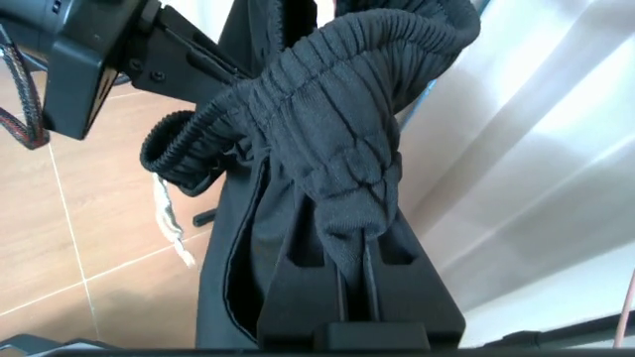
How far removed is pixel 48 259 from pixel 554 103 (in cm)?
142.4

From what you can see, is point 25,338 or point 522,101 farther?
point 25,338

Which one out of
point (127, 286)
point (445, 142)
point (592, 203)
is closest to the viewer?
point (592, 203)

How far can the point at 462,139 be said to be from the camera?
0.677 meters

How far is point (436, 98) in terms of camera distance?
25.10 inches

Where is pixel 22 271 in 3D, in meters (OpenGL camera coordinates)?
(-0.928, -0.297, -1.010)

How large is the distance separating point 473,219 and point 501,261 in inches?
4.03

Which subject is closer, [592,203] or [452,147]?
[592,203]

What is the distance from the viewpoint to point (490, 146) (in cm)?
61.0

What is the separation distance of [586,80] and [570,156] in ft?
0.395

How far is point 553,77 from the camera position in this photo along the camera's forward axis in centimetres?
47.7

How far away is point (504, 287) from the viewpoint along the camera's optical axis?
2.140 ft

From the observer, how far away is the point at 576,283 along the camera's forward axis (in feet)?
1.717

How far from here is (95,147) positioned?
4.422 feet

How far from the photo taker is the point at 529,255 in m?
0.601

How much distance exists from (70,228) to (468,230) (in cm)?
128.1

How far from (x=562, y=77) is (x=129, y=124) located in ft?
5.190

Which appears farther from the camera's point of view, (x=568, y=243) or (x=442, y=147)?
(x=442, y=147)

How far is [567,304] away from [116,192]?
1422 mm

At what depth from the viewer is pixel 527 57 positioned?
49.9cm

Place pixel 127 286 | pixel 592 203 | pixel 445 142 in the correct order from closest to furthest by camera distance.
pixel 592 203, pixel 445 142, pixel 127 286

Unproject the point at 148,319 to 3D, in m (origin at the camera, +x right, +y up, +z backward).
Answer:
(-0.545, -0.468, -1.049)

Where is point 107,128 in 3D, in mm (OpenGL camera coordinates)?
(-919, 224, -1421)
